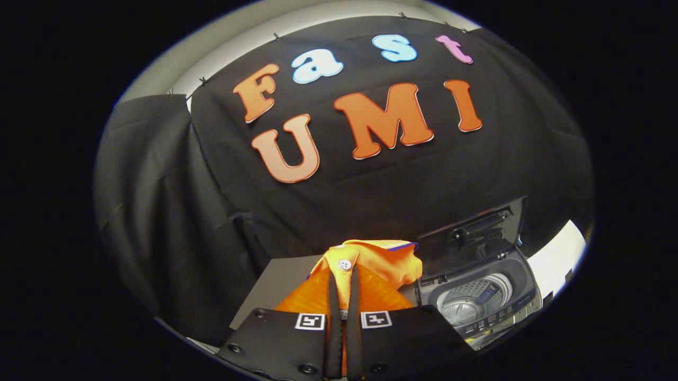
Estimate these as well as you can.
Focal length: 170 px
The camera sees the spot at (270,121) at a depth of 674 mm.
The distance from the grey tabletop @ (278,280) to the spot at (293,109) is 741 mm.
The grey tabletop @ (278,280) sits 388 mm from the camera.
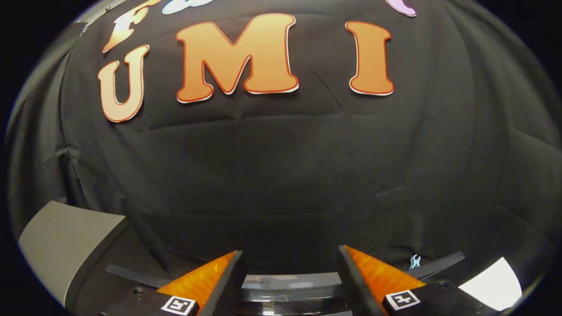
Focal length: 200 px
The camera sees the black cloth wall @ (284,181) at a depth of 648 mm.
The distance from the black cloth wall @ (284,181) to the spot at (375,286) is 572 mm.
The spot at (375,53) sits 495 mm from the camera.
